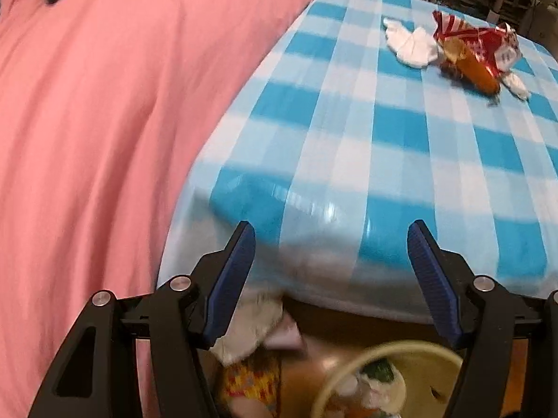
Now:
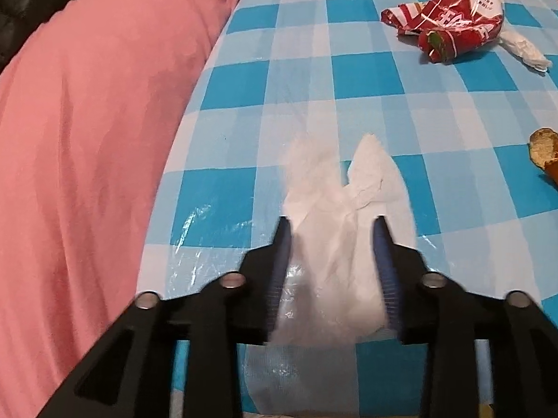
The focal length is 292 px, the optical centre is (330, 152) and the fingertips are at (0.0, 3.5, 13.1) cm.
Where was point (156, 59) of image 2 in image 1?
[256, 10]
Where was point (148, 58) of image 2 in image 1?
[250, 7]
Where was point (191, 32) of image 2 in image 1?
[282, 3]
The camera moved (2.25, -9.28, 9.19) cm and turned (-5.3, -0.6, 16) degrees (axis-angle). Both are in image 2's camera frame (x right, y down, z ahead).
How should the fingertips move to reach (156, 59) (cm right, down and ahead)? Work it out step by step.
In image 1: (256, 10)
Lens distortion: too large to triangulate
Depth by eye: about 23.7 cm
Right of the camera: about -16.8 cm
Down from the camera: about -9.0 cm
From the fingertips = (right, down, depth) - fingertips = (-16.8, -9.0, 23.7) - (0.0, 3.5, 13.1) = (-16.8, -12.5, 10.6) cm
Is that point where the fingertips would close? no
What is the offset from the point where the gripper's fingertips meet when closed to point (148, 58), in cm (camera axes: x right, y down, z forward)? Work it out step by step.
In image 1: (250, 7)
Lens distortion: too large to triangulate
Depth by eye: about 23.4 cm
Right of the camera: about -17.7 cm
Down from the camera: about -9.1 cm
From the fingertips = (right, down, depth) - fingertips = (-17.7, -9.1, 23.4) - (0.0, 3.5, 13.1) = (-17.7, -12.6, 10.3) cm
Is that point where the fingertips would close? no
